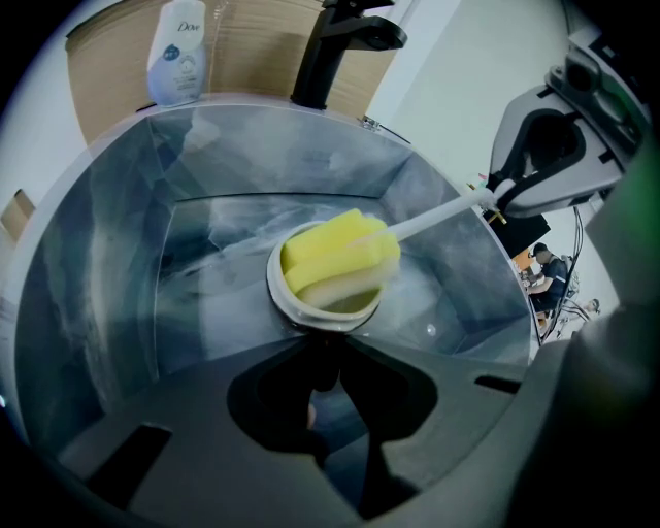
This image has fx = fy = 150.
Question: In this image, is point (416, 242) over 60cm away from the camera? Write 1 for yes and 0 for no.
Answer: 0

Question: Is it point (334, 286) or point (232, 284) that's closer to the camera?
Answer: point (334, 286)

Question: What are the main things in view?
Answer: Cup, yellow sponge brush, Dove bottle, sink-like basin, two grippers, cardboard, a person

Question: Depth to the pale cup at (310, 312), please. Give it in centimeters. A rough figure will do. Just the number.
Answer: 11

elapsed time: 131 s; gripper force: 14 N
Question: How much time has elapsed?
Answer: 131 s

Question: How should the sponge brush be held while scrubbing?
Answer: Firmly by its handle

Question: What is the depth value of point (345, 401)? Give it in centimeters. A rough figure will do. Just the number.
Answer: 12

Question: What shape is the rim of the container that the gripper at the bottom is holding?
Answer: Round

